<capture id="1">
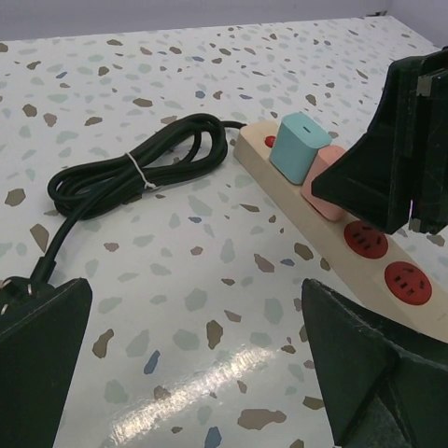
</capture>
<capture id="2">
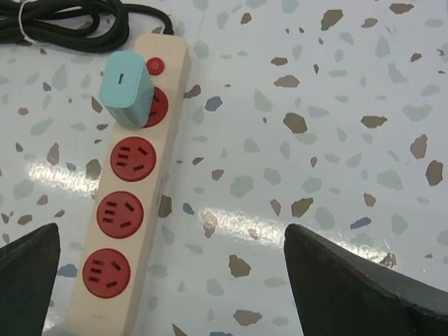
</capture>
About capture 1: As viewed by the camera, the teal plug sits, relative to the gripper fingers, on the right.
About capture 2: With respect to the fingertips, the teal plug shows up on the left side of the frame.
